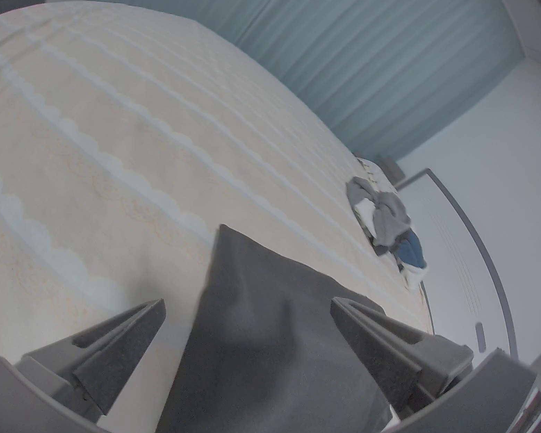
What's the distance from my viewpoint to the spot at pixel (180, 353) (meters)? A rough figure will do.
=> 0.08 m
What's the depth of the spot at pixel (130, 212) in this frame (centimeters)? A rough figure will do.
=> 10 cm
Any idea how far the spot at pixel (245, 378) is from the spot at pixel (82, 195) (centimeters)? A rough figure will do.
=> 16 cm
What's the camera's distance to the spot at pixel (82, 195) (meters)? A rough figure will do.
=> 0.08 m
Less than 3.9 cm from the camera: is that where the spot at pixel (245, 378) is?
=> no
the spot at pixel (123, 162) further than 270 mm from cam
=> no
